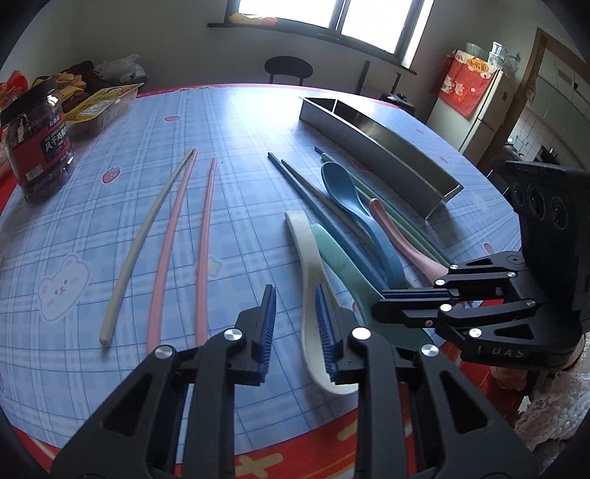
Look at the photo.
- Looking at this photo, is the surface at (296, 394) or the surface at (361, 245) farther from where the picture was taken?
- the surface at (361, 245)
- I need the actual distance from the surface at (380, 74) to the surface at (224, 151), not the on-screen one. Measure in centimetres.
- about 165.0 cm
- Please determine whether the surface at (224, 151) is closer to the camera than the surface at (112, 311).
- no
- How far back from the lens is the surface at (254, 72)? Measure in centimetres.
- about 100.3 cm
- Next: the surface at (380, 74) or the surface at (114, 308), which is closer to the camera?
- the surface at (114, 308)
